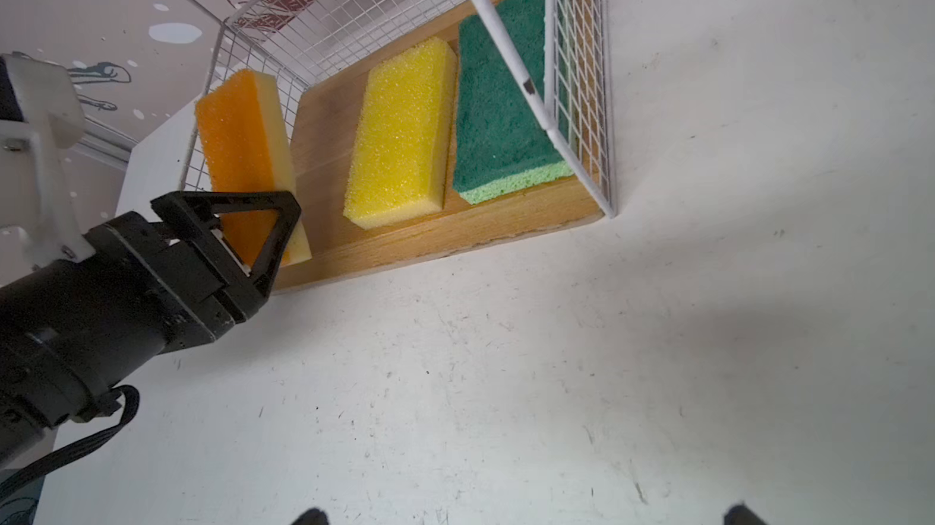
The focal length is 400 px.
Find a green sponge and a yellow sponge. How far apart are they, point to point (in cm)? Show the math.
Green sponge: at (510, 159), depth ≈ 21.0 cm
Yellow sponge: at (395, 189), depth ≈ 25.1 cm
Gap across the image ≈ 7.4 cm
Depth gap = 25.1 − 21.0 = 4.1 cm
Total distance = √(gap across the image² + depth gap²) = √(7.4² + 4.1²) = 8.5 cm
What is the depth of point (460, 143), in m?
0.23
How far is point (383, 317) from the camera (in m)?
0.28
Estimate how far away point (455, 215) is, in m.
0.25
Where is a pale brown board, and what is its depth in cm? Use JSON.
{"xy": [351, 251], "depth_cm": 28.7}
